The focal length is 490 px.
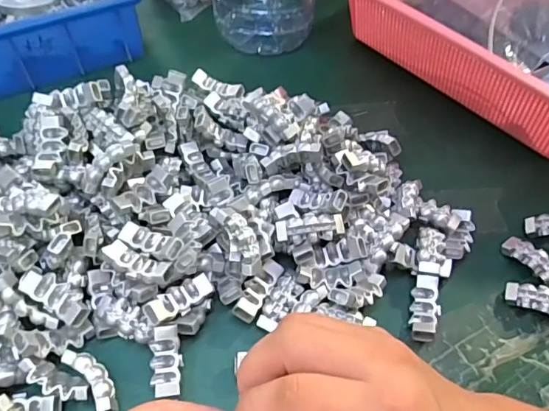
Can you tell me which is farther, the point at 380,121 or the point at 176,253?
the point at 380,121

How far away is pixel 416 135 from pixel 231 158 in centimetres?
17.1

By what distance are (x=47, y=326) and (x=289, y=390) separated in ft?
0.660

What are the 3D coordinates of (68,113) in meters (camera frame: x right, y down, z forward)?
(-0.156, -0.070, 0.372)

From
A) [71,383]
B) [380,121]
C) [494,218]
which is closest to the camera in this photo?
[71,383]

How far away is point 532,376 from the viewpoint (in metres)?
0.317

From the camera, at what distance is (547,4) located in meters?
0.451

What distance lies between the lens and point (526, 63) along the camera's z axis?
1.416 ft

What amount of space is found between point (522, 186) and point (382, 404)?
11.85 inches

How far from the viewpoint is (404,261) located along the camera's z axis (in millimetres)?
352

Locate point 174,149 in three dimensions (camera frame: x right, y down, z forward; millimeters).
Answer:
(-82, -46, 400)

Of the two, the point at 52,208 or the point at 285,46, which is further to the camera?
the point at 285,46

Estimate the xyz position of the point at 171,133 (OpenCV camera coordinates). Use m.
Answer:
(-0.084, -0.058, 0.397)

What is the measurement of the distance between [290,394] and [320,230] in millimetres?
172

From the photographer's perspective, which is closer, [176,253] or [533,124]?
[176,253]

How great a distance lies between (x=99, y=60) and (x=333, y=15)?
0.831ft

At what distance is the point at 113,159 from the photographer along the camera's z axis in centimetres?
35.2

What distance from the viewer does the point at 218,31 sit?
0.510m

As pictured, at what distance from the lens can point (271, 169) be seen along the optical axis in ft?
1.215

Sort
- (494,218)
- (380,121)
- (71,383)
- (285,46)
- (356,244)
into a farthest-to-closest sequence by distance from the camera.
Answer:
(285,46) > (380,121) > (494,218) > (356,244) > (71,383)

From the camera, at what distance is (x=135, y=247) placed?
0.334m

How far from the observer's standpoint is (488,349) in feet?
1.066

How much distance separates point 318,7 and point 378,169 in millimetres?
269
